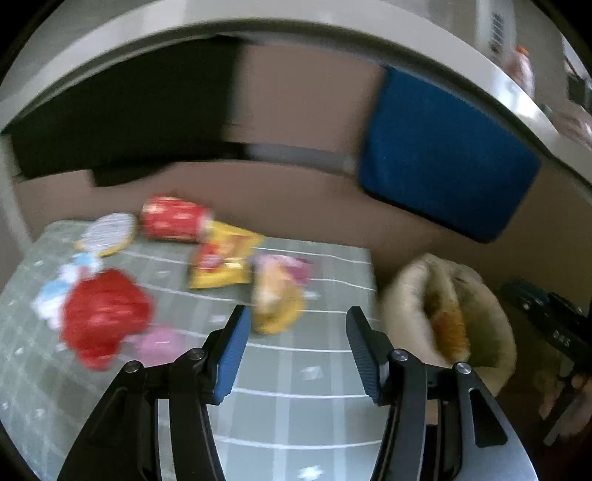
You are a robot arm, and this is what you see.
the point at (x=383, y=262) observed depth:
37.9 cm
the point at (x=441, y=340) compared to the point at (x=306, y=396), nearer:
the point at (x=306, y=396)
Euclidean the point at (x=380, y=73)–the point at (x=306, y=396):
34.7 cm
